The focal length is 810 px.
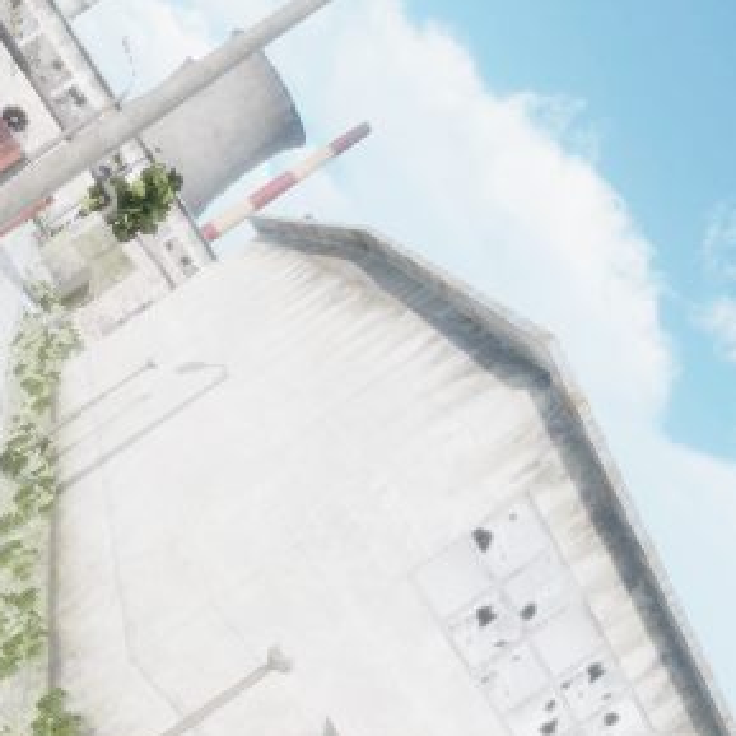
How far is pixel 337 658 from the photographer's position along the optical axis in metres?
11.3

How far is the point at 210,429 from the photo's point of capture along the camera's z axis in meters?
15.1

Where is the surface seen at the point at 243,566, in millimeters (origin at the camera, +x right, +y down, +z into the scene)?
(-1711, 2697, 10761)

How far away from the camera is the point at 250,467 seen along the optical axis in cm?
1303

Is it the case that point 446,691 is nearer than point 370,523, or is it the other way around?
point 370,523

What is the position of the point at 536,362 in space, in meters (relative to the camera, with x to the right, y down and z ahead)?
(2.24, -0.04, 11.59)

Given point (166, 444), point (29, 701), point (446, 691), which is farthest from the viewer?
point (166, 444)

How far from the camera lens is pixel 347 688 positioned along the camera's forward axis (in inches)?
454

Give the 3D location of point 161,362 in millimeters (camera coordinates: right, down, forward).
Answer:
(-5209, -100, 19907)

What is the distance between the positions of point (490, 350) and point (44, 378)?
46.0 feet

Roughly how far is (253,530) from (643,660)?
6.70 m

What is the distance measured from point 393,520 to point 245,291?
11664mm

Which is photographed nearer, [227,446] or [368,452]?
[368,452]

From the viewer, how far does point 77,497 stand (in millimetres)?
15424

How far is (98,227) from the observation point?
36776mm

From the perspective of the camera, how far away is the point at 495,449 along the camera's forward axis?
11312 mm

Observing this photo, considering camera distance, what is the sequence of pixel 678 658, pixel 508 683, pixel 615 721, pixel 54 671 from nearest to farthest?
pixel 54 671 < pixel 678 658 < pixel 615 721 < pixel 508 683

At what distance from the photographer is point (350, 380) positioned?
13925 millimetres

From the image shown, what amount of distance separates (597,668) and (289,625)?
29.1ft

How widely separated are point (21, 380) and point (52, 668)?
11236 millimetres

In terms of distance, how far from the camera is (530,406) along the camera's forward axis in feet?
37.2

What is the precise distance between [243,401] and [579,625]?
44.6ft

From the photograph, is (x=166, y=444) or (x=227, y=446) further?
(x=166, y=444)
